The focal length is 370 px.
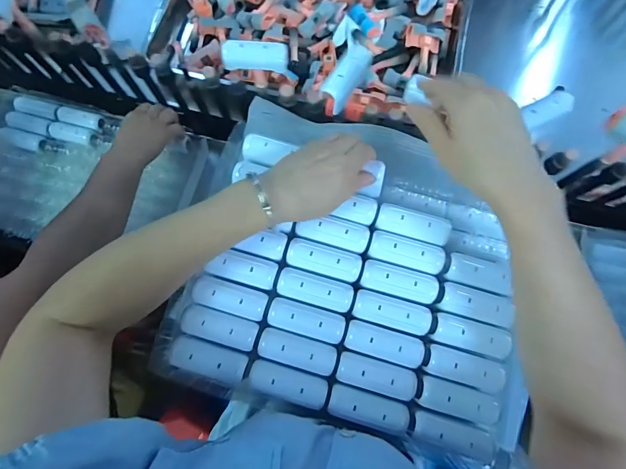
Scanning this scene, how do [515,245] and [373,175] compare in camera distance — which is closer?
[515,245]

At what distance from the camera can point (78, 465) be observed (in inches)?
8.67

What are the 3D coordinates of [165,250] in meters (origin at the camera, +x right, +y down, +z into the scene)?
(-0.121, 0.013, 0.309)

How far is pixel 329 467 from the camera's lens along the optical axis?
280 millimetres

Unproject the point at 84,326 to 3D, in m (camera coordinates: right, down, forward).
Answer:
(-0.175, 0.070, 0.287)

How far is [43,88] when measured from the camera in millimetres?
684

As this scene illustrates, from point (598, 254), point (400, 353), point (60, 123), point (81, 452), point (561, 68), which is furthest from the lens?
point (561, 68)

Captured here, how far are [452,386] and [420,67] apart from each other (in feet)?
1.935

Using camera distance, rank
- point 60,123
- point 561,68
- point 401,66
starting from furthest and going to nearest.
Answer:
point 561,68
point 401,66
point 60,123

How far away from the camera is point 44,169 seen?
650 mm

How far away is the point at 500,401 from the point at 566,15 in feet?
3.472

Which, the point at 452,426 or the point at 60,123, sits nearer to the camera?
the point at 452,426

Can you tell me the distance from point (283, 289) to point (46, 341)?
19.6cm

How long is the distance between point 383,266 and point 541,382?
0.524ft

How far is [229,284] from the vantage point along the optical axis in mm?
370

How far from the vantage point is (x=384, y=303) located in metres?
0.371

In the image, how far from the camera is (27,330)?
0.279m

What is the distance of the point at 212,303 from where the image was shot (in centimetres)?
36.5

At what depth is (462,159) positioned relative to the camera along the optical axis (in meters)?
0.284

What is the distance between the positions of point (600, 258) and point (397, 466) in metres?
0.500

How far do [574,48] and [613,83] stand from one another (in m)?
0.140

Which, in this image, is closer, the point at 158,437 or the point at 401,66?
the point at 158,437

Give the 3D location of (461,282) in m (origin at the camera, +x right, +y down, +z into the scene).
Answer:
(0.150, 0.049, 0.377)
